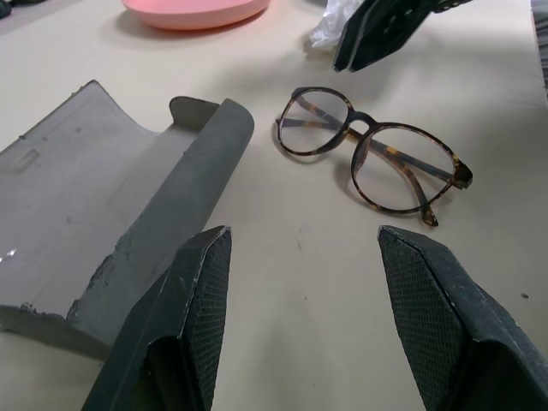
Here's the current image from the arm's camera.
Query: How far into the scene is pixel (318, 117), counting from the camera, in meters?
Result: Looks like 0.236 meters.
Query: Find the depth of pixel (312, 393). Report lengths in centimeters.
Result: That's 11.8 centimeters.
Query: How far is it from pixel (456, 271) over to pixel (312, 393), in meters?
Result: Just about 0.075 meters.
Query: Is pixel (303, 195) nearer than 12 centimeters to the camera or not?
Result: no
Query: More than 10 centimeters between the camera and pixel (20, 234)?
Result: yes
